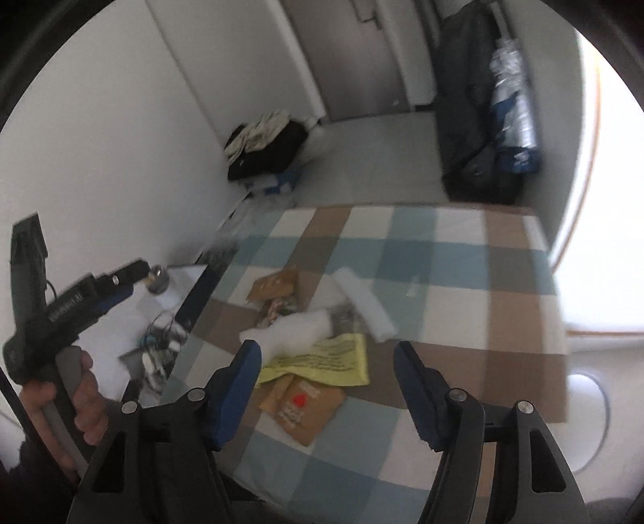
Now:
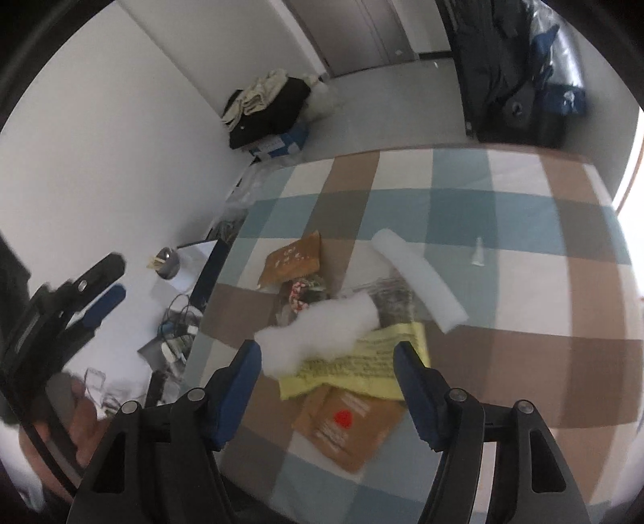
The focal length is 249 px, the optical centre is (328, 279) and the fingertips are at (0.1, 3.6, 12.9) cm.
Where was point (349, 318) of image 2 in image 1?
[311, 327]
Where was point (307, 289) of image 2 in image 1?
[283, 307]
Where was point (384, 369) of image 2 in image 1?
[332, 365]
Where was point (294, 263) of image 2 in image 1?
[275, 287]
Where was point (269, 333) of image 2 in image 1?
[252, 333]
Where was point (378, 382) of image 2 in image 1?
[327, 373]
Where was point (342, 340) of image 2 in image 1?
[305, 343]
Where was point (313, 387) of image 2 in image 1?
[280, 375]
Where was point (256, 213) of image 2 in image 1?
[248, 246]
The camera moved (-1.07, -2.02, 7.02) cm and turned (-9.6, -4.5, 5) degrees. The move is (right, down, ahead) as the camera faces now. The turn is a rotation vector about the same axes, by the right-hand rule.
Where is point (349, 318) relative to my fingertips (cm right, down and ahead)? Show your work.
In image 1: (311, 327)
Lens distortion: small
Corrected for the turn = (311, 327) rotated by (9.6, 4.5, -5) degrees = (333, 285)
Parallax in y = 285 - 318 = -33 px
Pixels from centre = 285 - 279 = 6 px
Depth = (focal length * move down - pixels from centre * move ahead) / parallax = (249 * (-2.02) - 6 * 7.02) / (-33) = (-502.98 - 42.12) / (-33) = -545.1 / (-33) = 16.5 cm
Right of the camera = (x - centre x) * depth / focal length = (349 - 328) * 16.5 / 249 = 1.4 cm
Down from the camera = (y - centre y) * depth / focal length = (318 - 279) * 16.5 / 249 = 2.6 cm
From the fingertips = (right, down, depth) - fingertips = (1.4, 2.6, 16.5) - (0.1, 3.6, 12.9) = (1.3, -1.0, 3.6) cm
Between the fingers? no
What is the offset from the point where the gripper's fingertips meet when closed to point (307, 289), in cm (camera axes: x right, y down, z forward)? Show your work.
In image 1: (283, 307)
Lens distortion: small
Corrected for the turn = (283, 307) rotated by (9.6, 4.5, -5) degrees = (304, 268)
Parallax in y = 268 - 289 = -21 px
Pixels from centre = 268 - 279 = -11 px
Depth = (focal length * move down - pixels from centre * move ahead) / parallax = (249 * (-2.02) - (-11) * 7.02) / (-21) = (-502.98 - (-77.22)) / (-21) = -425.76 / (-21) = 20.3 cm
Right of the camera = (x - centre x) * depth / focal length = (307 - 328) * 20.3 / 249 = -1.7 cm
Down from the camera = (y - centre y) * depth / focal length = (289 - 279) * 20.3 / 249 = 0.8 cm
From the fingertips = (right, down, depth) - fingertips = (-1.7, 0.8, 20.3) - (0.1, 3.6, 12.9) = (-1.8, -2.8, 7.4) cm
Between the fingers? no
